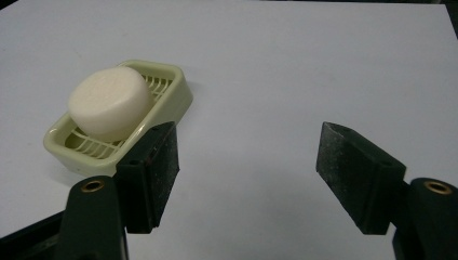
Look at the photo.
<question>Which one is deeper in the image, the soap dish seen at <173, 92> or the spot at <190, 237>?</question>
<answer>soap dish seen at <173, 92></answer>
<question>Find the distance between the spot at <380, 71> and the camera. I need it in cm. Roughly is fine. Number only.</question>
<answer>24</answer>
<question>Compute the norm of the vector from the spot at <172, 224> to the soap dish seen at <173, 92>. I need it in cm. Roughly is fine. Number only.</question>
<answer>11</answer>
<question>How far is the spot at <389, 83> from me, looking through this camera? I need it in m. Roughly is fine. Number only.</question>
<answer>0.23</answer>
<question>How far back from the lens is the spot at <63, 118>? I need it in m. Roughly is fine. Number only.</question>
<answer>0.20</answer>
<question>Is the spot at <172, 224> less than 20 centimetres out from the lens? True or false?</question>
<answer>True.</answer>
